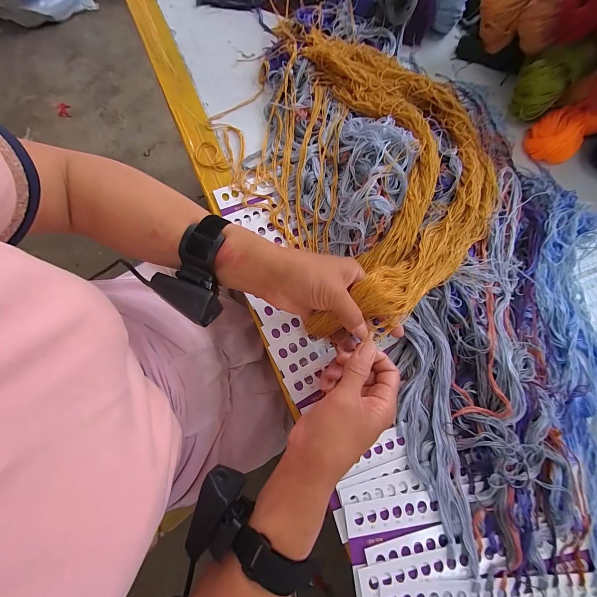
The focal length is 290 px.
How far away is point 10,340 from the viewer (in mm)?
150

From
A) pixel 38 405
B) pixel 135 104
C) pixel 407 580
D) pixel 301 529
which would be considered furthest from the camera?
pixel 135 104

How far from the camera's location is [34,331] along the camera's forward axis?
163 mm

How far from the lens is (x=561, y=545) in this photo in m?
0.292

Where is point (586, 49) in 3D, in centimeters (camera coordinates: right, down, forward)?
(36.8, -31.9, 36.6)

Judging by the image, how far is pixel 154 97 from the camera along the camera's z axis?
1241 millimetres

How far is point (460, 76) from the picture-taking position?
45.8cm

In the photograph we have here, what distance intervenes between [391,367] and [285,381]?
117 mm

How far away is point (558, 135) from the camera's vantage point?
39.0cm

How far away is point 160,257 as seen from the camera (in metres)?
0.287

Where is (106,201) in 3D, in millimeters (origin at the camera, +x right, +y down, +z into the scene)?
(-175, -88, 261)

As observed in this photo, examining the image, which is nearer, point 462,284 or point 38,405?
point 38,405

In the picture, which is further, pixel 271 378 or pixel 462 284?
pixel 271 378

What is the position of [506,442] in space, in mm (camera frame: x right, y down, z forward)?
(212, 147, 293)

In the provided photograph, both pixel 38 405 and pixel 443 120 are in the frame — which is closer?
pixel 38 405

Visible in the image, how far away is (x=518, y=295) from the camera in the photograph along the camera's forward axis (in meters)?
0.351

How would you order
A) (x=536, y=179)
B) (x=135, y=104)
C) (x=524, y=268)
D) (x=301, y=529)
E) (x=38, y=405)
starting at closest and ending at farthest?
(x=38, y=405), (x=301, y=529), (x=524, y=268), (x=536, y=179), (x=135, y=104)

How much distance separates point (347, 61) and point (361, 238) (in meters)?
0.271

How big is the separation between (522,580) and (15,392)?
1.481 ft

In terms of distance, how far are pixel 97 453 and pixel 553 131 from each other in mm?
620

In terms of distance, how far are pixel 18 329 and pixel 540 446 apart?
1.486 ft

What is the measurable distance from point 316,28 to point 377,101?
15.6cm

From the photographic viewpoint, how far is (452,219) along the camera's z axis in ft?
1.119
